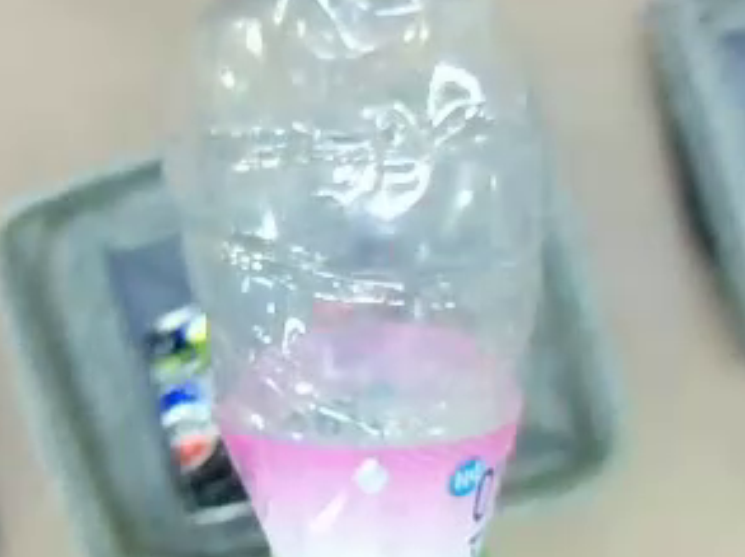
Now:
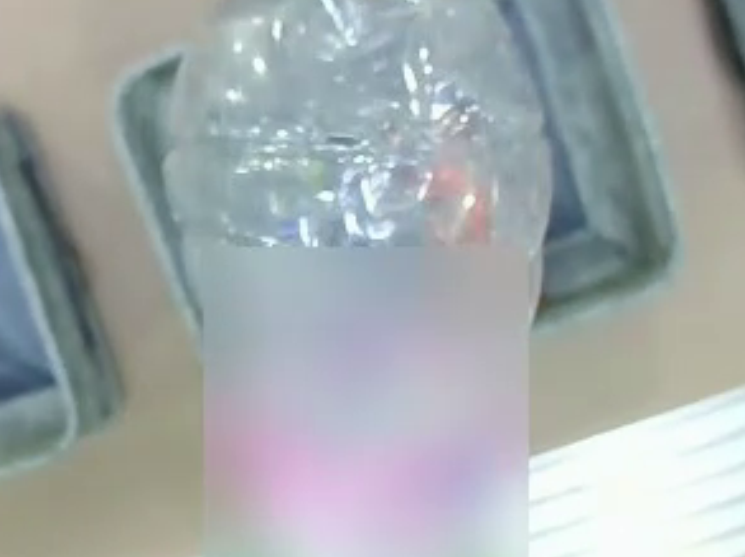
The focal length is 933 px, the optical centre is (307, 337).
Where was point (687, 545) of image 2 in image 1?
out of view
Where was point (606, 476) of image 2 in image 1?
out of view
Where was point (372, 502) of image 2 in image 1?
moved
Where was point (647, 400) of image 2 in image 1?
out of view
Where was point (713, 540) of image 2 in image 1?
out of view
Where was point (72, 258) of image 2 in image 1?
out of view
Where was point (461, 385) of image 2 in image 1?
moved
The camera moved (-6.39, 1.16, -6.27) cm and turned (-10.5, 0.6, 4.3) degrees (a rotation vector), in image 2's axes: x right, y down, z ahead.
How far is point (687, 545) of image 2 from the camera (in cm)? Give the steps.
Match in image 1: out of view, so can't triangulate
Depth by eye ≈ 76.7 cm
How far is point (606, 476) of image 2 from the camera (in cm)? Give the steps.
Match in image 1: out of view, so can't triangulate
Depth by eye ≈ 75.7 cm
